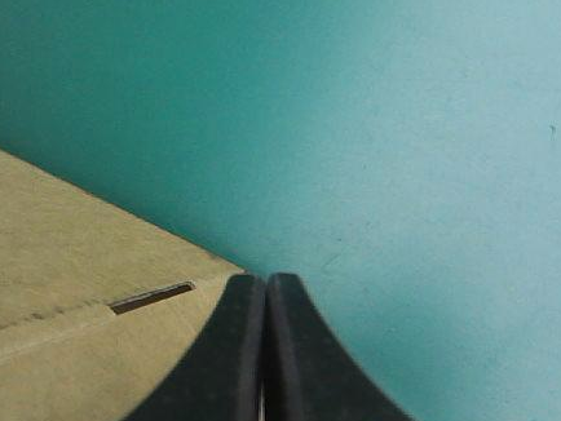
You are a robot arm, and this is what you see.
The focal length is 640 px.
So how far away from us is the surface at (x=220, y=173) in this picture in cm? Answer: about 34.5 centimeters
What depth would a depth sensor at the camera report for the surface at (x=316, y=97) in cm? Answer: about 34.1 centimeters
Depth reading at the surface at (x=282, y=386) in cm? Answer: about 8.6 centimeters
